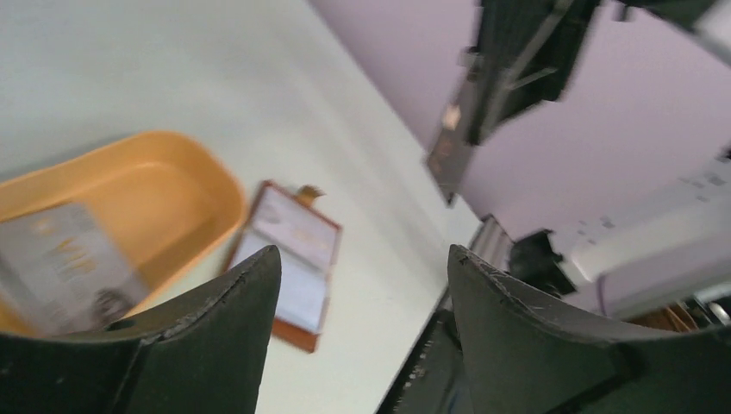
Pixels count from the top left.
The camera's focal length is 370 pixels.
Find the depth of the surface at (365, 301). -> ~408 mm.
Measure the straight-line distance from the surface at (90, 59) to the surface at (493, 150). -> ~679 mm.
Which lies at a shorter distance from the camera: the surface at (515, 157) or the surface at (502, 395)? -> The surface at (502, 395).
How far is the surface at (542, 228) from me, looking through this camera? -> ~781 mm.
Is the surface at (300, 28) less than 490 mm away from where the picture was taken? (Y/N) -> N.
Distance of the surface at (90, 59) from the lens? -> ~335 mm.
Distance of the surface at (300, 28) relative to the surface at (502, 395)? -> ~712 mm.
